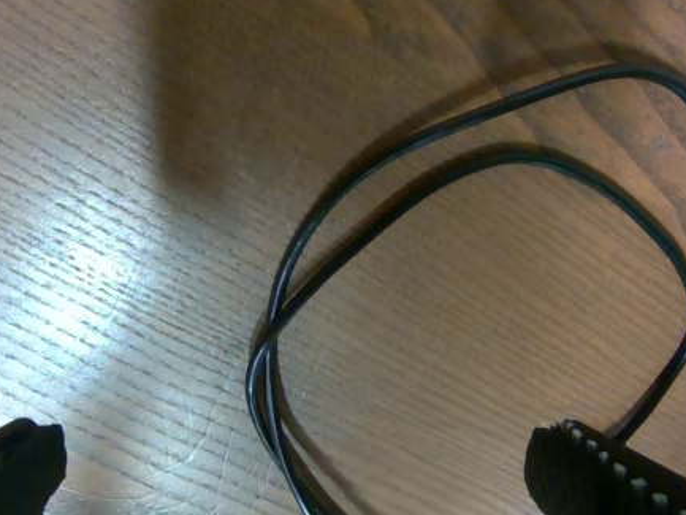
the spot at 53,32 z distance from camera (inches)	5.4
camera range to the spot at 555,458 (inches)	3.8
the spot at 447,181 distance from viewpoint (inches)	6.9
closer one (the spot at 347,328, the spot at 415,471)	spot at 347,328
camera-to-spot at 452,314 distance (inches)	7.6
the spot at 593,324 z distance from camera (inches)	8.2
